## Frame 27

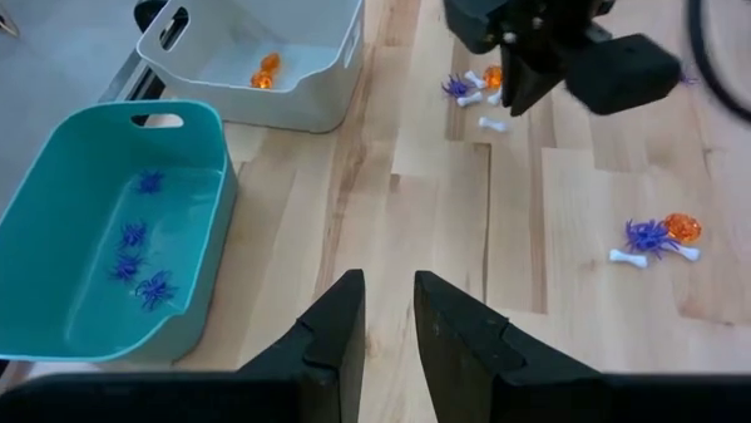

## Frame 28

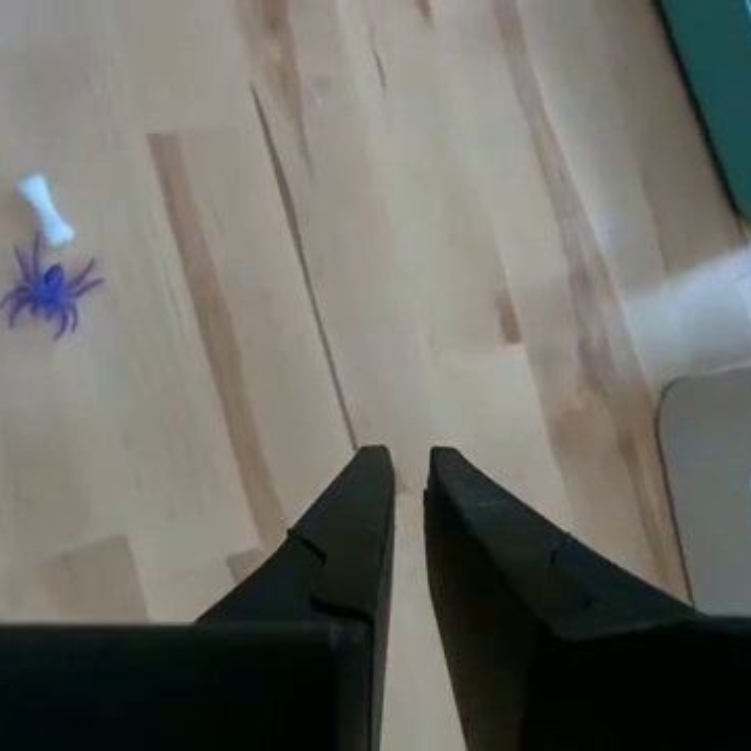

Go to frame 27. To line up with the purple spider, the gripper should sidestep right.
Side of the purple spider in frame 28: left.
